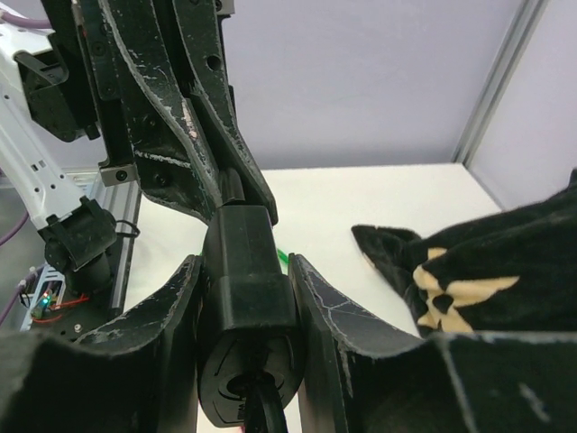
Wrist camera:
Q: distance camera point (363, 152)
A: ~88.7 cm
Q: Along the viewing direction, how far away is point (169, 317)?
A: ~8.4 cm
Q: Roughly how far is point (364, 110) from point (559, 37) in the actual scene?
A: ~33.1 cm
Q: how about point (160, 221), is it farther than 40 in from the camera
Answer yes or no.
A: no
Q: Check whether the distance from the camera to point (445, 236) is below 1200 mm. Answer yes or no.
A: yes
